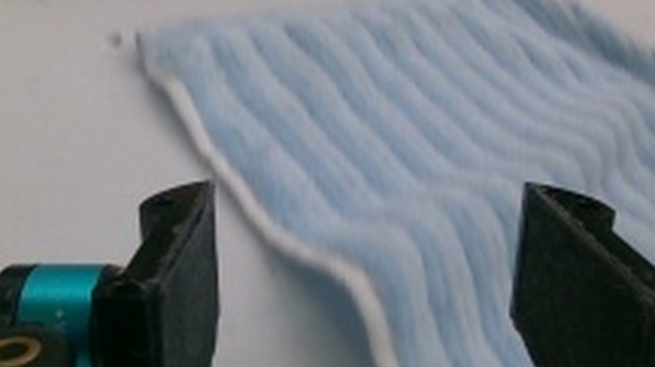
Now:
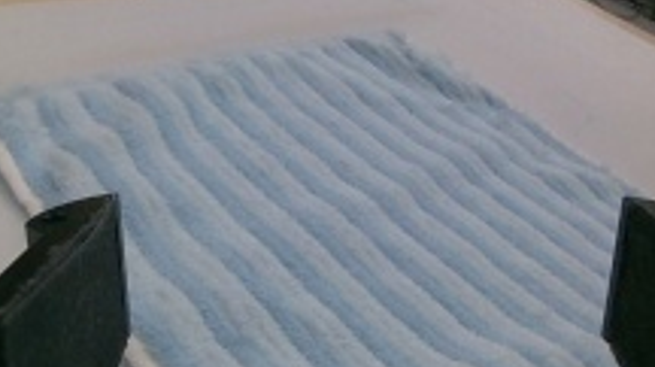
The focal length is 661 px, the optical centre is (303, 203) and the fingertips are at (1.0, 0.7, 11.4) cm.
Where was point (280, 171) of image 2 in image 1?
[466, 143]
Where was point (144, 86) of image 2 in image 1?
[314, 33]
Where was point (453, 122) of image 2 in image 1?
[621, 93]
